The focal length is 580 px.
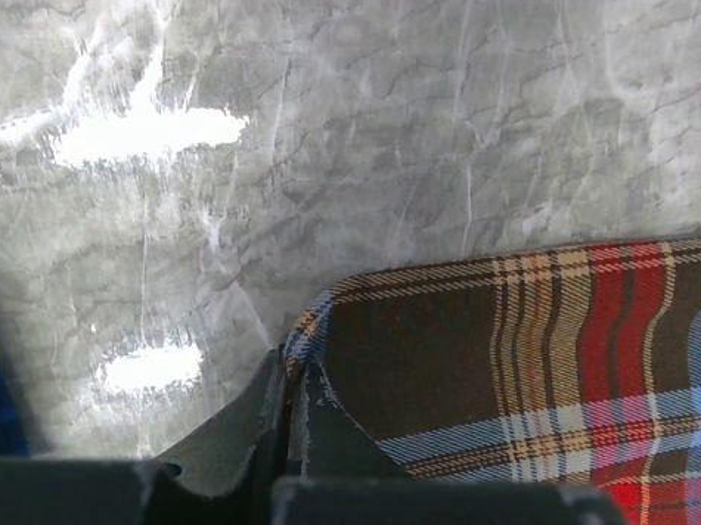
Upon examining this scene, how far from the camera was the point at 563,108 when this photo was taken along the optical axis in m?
0.142

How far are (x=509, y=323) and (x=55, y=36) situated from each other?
129 mm

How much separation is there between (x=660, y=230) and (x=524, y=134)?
1.78 inches

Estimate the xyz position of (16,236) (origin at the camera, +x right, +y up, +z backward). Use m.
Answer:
(-0.081, 0.006, -0.136)

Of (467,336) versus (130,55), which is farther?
(467,336)

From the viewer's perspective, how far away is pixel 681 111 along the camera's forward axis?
0.145 metres

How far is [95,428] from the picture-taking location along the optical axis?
151 millimetres

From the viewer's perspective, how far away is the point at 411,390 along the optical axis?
156 mm

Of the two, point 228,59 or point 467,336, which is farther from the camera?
point 467,336

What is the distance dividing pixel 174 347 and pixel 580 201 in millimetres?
110

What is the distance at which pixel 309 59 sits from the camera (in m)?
0.133

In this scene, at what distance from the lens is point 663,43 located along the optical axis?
0.461 feet

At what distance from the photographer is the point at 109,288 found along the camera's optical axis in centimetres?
14.2

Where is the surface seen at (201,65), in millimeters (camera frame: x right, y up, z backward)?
(-34, 44, -131)

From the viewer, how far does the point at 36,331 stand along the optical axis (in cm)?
14.2

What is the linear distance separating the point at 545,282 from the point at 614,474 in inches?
2.52

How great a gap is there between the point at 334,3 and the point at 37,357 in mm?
114

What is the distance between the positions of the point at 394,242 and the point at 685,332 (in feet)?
0.279

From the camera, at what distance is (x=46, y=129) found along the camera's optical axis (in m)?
0.130

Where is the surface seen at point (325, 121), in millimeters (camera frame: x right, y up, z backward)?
(-6, 33, -137)
